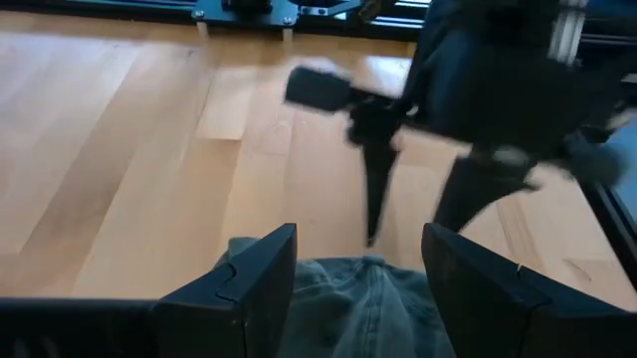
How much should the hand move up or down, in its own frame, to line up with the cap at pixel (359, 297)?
It's 8.8 cm down in the gripper's frame.
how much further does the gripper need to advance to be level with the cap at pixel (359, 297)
Looks like 7.5 cm.
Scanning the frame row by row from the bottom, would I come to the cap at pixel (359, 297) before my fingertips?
Yes.
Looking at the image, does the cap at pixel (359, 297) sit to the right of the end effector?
yes
